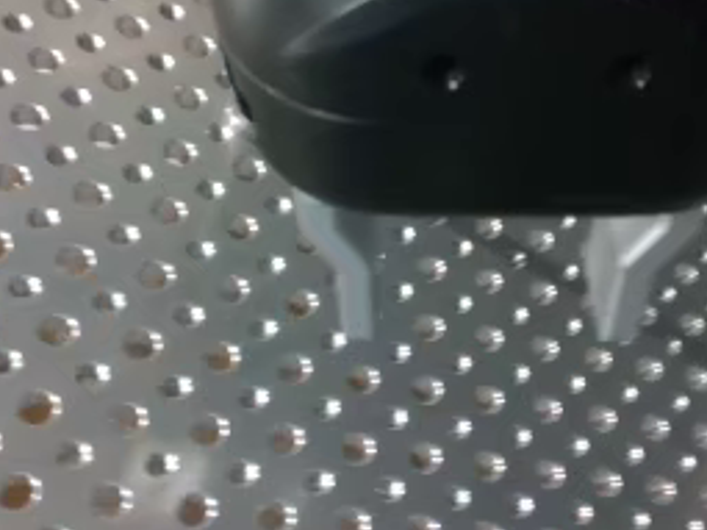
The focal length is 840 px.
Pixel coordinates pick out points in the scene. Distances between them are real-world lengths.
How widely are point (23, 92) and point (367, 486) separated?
0.470 feet

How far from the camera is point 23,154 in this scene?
23.5 cm

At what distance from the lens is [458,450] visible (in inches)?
9.40

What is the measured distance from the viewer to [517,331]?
262 mm

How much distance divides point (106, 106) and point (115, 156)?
16 millimetres

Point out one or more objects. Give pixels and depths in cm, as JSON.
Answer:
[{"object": "perforated table", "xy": [109, 378], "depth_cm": 21.7}]

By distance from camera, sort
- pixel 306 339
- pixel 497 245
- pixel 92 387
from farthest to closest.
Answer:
pixel 497 245 → pixel 306 339 → pixel 92 387

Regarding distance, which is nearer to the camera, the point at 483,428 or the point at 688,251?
the point at 483,428

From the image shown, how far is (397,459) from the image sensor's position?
232mm

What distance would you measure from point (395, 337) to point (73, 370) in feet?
0.287

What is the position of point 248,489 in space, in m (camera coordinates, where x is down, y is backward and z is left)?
(0.057, -0.216, 0.026)

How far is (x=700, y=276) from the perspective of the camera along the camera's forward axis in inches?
11.72

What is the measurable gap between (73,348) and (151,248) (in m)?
0.034

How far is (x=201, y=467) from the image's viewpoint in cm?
21.5

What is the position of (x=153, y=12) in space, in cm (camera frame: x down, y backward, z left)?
(-7.8, -26.8, 6.1)

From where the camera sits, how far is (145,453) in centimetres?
21.2

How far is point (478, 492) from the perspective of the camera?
23.5 cm

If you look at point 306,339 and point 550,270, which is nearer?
point 306,339
